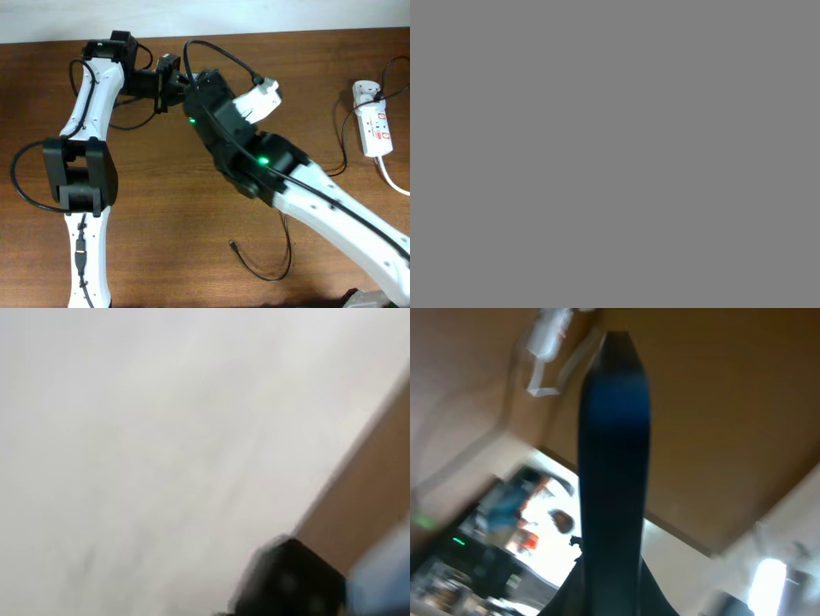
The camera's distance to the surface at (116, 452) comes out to 20.4 inches.
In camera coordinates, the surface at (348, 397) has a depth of 21.1 inches.
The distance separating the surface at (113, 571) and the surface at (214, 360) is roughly 8.7 inches.
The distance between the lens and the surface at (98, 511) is 21.6 inches.
